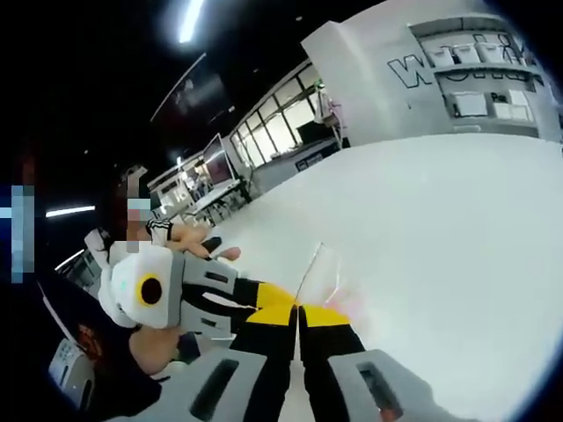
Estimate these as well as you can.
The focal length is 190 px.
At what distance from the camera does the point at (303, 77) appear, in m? 3.037 m from the camera.
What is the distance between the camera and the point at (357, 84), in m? About 1.958 m from the camera.
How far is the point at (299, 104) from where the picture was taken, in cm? About 355.2 cm from the camera.
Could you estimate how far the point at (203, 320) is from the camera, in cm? Depth: 13.5 cm.
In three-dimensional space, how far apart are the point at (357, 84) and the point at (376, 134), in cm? Straight line: 77.3 cm.
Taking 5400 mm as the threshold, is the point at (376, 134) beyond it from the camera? no
